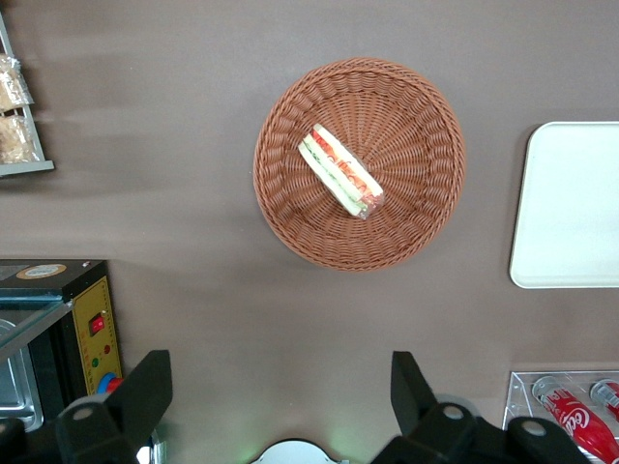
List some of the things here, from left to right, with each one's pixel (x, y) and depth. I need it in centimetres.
- plastic wrapped bread: [16, 145], 52.5 cm
- gray metal rack: [25, 112], 52.2 cm
- black yellow toaster machine: [59, 343], 50.6 cm
- plastic wrapped bread: [337, 167], 48.4 cm
- round wicker basket: [407, 134], 54.5 cm
- white rectangular tray: [520, 402], 68.7 cm
- white rectangular tray: [567, 234], 60.1 cm
- red cola bottle: [587, 430], 55.7 cm

